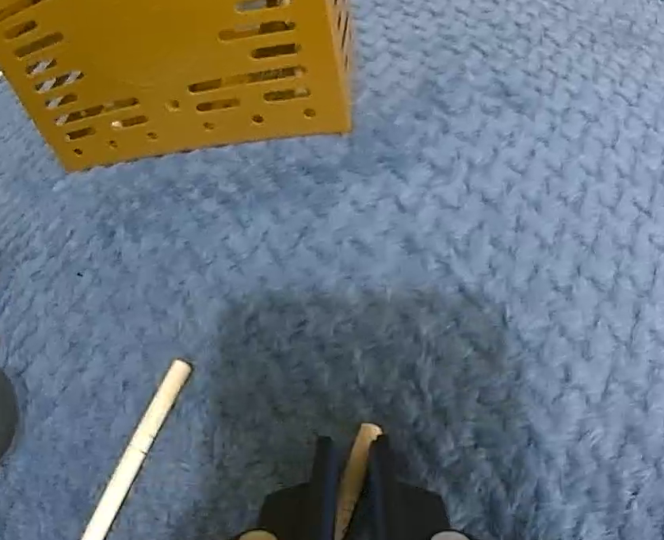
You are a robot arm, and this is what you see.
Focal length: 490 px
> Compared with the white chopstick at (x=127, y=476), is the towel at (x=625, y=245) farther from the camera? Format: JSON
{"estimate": true}
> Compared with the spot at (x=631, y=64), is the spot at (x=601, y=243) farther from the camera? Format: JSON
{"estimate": false}
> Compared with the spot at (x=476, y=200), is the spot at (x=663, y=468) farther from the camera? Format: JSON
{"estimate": false}
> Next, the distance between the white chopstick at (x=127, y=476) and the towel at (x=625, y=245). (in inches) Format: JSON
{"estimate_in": 7.1}
